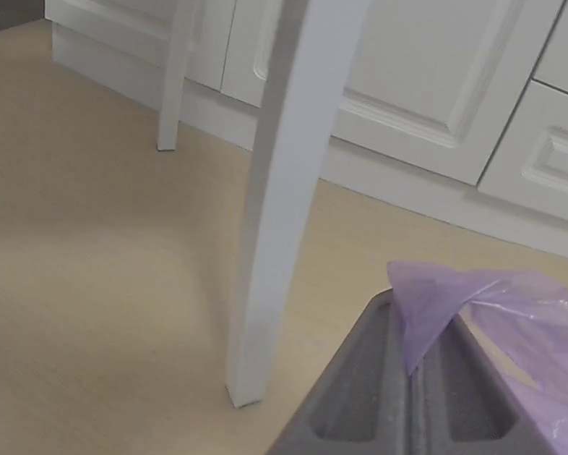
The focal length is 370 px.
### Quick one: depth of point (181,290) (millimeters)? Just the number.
409

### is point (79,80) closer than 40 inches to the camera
yes

